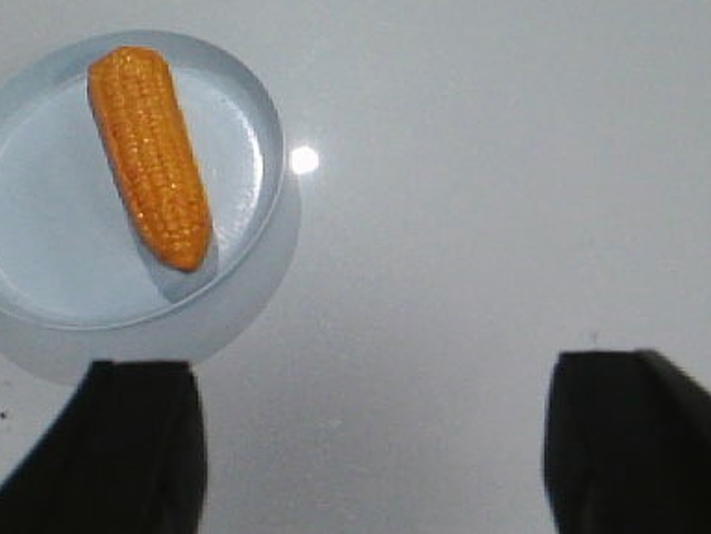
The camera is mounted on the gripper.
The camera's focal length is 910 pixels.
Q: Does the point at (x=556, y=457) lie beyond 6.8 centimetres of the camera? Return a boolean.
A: true
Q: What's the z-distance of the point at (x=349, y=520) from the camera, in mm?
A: 423
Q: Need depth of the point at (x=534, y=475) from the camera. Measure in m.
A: 0.425
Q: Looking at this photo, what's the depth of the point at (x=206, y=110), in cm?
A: 51.6
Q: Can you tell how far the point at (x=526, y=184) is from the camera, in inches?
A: 19.1
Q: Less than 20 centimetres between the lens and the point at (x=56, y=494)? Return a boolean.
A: true
